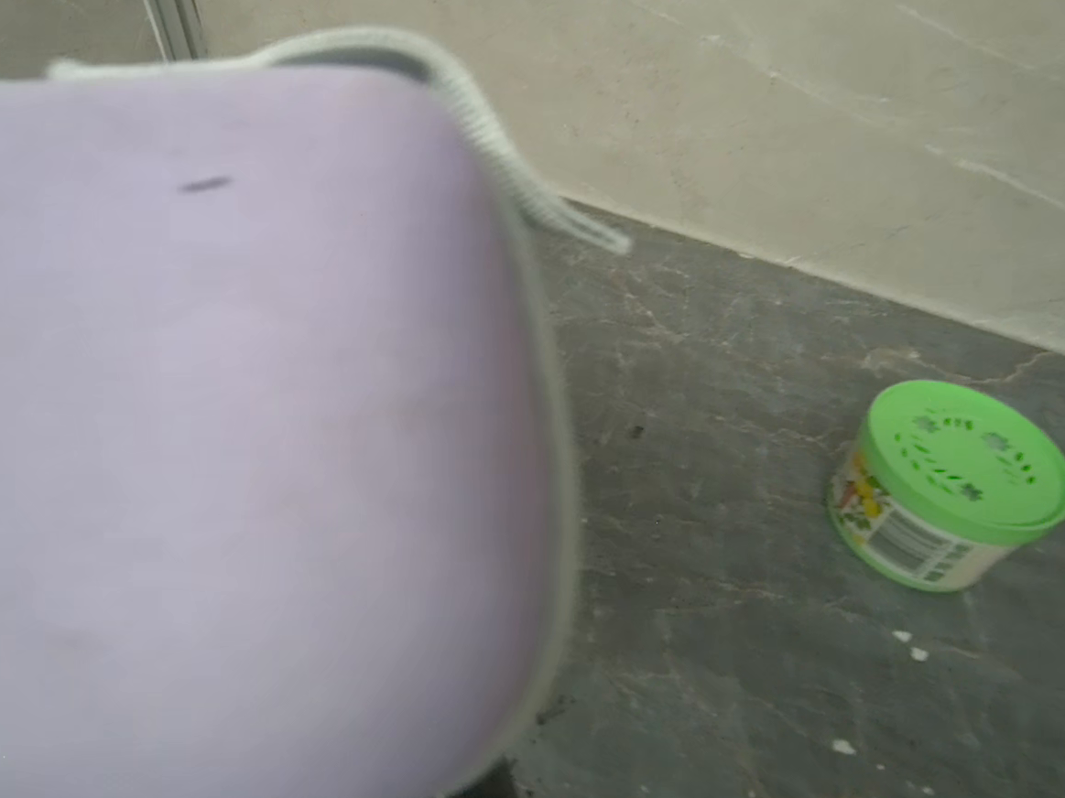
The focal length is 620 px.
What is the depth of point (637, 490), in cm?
29.3
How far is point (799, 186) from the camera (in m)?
0.39
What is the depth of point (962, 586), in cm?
24.8
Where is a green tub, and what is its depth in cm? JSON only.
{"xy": [956, 485], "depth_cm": 23.2}
